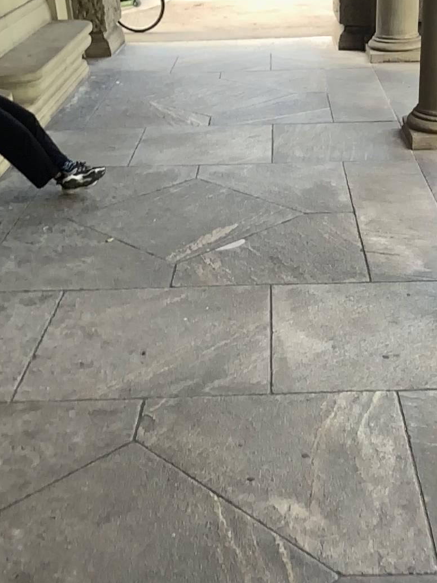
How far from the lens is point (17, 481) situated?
3092 mm

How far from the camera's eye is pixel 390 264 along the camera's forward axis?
4541 mm

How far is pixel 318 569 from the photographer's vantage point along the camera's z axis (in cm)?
262

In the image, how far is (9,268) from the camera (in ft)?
15.5

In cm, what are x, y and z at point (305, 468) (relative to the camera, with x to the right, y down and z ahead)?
(30, 60, 306)

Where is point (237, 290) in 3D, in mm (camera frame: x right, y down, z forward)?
(96, -7, 4359)

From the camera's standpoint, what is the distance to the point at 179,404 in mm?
3468

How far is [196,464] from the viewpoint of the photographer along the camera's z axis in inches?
123

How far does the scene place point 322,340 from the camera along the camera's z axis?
3857 mm

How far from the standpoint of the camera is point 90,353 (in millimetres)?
3872

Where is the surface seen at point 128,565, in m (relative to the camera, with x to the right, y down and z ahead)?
(-0.26, 0.80, 2.69)

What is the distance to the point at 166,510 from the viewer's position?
2902 mm
